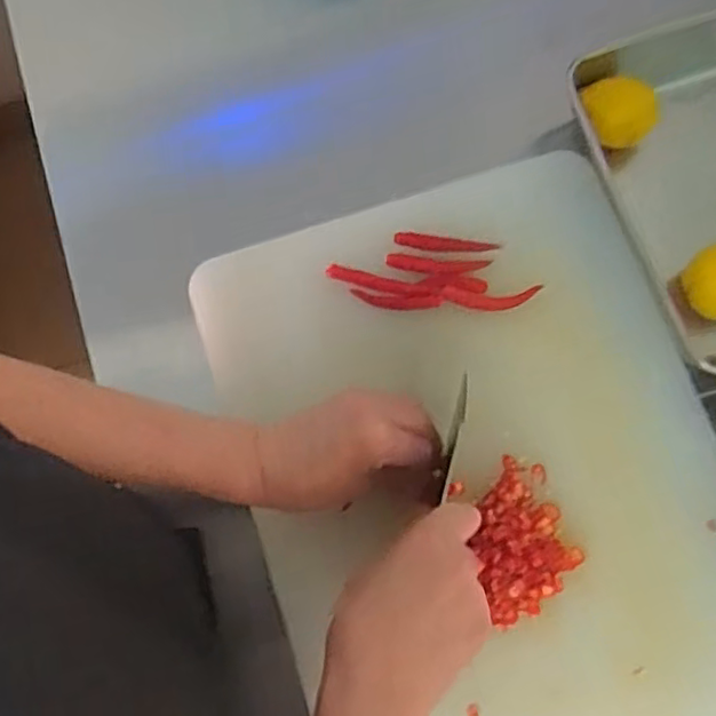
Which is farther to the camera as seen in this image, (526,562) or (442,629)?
(526,562)

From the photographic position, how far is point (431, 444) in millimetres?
446

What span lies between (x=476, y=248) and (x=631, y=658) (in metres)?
0.294

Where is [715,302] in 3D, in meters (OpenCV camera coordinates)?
(0.244, -0.038, 0.498)

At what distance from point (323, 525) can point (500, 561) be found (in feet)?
0.447

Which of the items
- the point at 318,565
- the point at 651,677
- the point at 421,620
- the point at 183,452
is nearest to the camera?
the point at 421,620

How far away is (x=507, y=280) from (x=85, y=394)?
0.972 feet

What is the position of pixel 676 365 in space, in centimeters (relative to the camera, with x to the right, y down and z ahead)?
(21.9, 0.5, 50.0)

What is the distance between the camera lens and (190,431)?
0.411 meters

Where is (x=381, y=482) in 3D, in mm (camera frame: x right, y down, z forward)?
(15, 78, 459)

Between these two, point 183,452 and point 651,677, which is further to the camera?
point 651,677

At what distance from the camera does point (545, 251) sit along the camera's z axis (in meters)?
0.515

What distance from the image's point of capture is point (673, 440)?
1.643ft

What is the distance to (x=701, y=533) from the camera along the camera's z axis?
485 millimetres

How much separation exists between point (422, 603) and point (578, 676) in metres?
0.181

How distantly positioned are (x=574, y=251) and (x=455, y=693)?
1.025ft

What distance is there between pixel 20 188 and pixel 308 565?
4.090 ft

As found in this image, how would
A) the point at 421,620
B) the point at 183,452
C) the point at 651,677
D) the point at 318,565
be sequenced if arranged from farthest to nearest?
the point at 318,565, the point at 651,677, the point at 183,452, the point at 421,620

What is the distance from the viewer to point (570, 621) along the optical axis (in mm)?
492

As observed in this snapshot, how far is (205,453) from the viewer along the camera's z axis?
408 millimetres

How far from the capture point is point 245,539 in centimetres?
59.9

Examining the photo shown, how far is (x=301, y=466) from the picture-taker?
1.360 feet
